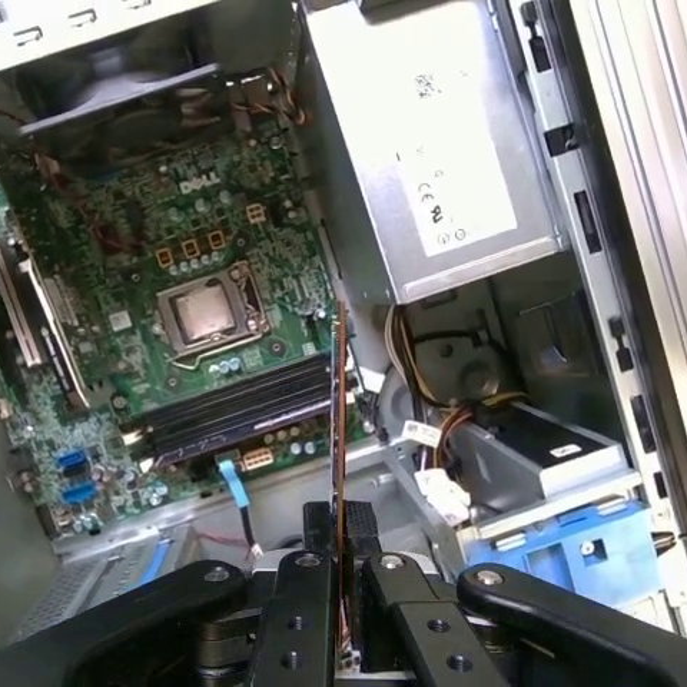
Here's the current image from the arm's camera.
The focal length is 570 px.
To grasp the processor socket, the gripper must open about 6.7 centimeters.
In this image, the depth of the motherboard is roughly 38.5 centimeters.
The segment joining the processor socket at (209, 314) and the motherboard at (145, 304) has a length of 4.5 centimeters.
